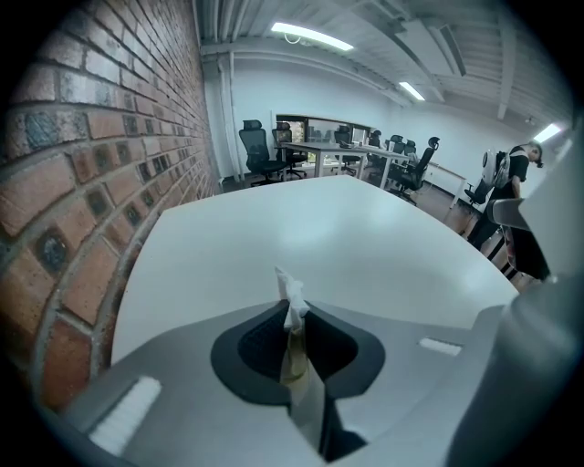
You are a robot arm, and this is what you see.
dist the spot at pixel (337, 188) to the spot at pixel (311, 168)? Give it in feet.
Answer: 10.9
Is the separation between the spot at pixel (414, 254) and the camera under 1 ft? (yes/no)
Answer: yes
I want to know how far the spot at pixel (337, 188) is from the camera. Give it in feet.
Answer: 1.2
